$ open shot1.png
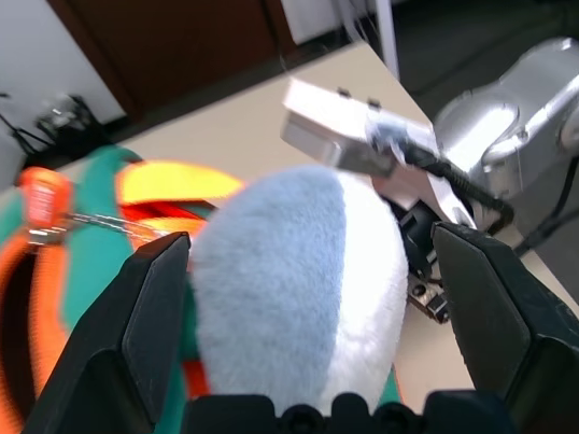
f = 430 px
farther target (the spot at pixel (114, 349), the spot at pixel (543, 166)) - The spot at pixel (543, 166).
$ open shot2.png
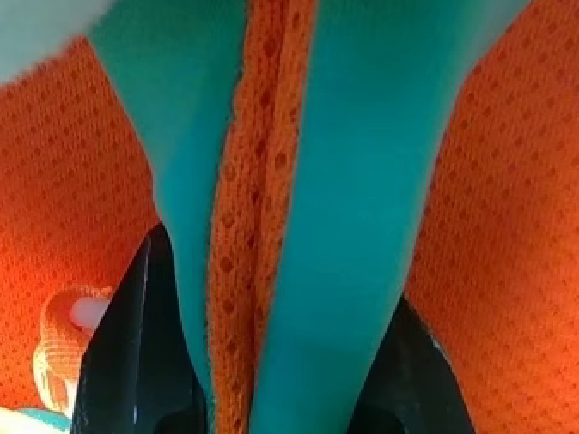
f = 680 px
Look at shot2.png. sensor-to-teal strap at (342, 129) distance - 71 mm.
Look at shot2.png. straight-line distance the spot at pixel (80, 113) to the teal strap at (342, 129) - 59 mm.
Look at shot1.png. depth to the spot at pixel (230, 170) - 572 mm.
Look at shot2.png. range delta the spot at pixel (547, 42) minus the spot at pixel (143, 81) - 28 mm.
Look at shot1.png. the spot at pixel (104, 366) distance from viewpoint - 78 mm.
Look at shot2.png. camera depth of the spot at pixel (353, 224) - 74 mm.
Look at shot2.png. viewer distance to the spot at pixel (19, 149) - 118 mm.
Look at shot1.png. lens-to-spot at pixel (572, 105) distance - 221 mm.
